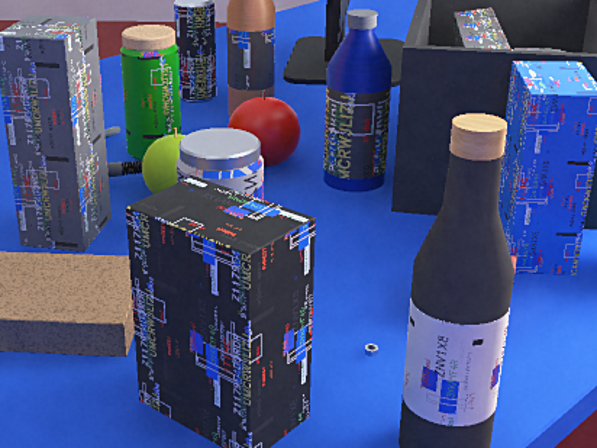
1. what is distance of the bottle near x=357, y=108 to the camera
Use millimeters. A rough figure will do. Return JSON.
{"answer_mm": 988}
2. The box near x=222, y=312 — depth? Use millimeters. A rough figure will do. Return JSON.
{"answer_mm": 595}
3. Calculate the distance from the box near x=222, y=312 to the bottle near x=357, y=108. Use millimeters. A rough figure will do. Return JSON.
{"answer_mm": 442}
4. what depth is point x=286, y=319 at
Use millimeters. A rough figure will do. Return JSON.
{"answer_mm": 616}
5. At what distance from the camera does point x=68, y=199 appear? Use millimeters. A rough figure will do. Return JSON.
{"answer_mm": 872}
6. Give me the depth of point x=22, y=309. Use millimeters. A rough figure will do. Return JSON.
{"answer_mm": 741}
7. Can you tell how far point x=523, y=32 is from the camera? Use millimeters. A rough figure will do. Return JSON.
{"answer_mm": 1175}
